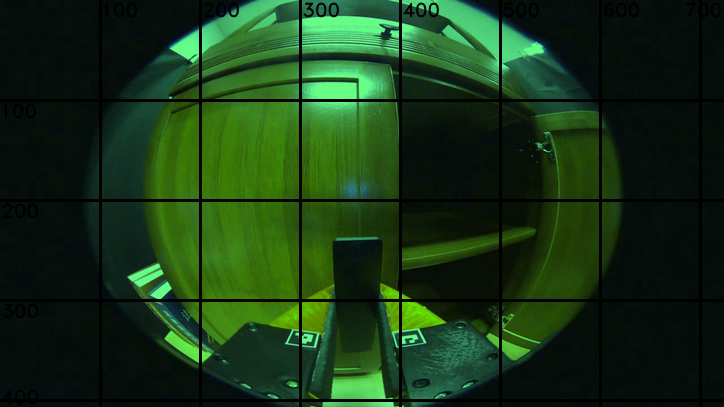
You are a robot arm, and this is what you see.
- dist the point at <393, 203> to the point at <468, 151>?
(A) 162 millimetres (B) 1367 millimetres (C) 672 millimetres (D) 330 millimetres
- D
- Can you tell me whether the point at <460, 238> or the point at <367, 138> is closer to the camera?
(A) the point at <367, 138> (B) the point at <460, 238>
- A
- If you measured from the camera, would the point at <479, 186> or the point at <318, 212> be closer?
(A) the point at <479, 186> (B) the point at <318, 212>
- B
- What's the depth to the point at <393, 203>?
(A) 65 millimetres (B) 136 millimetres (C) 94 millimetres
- B
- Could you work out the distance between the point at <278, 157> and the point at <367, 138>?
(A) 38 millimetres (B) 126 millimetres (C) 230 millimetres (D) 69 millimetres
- D
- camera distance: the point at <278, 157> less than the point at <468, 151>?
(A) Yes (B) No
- A
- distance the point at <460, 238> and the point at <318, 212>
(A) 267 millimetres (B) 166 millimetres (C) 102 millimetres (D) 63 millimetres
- B
